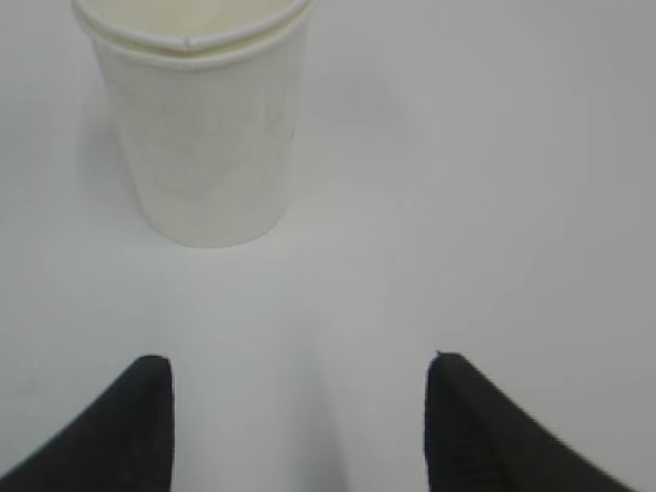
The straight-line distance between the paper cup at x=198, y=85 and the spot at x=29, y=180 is 11 centimetres.
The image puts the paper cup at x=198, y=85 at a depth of 17 centimetres.
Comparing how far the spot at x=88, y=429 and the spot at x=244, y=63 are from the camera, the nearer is the spot at x=88, y=429.
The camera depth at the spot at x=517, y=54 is 32 centimetres.
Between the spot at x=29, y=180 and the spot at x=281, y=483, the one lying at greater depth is the spot at x=29, y=180.
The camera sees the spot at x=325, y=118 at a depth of 28 centimetres.
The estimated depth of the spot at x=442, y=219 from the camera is 25 centimetres.
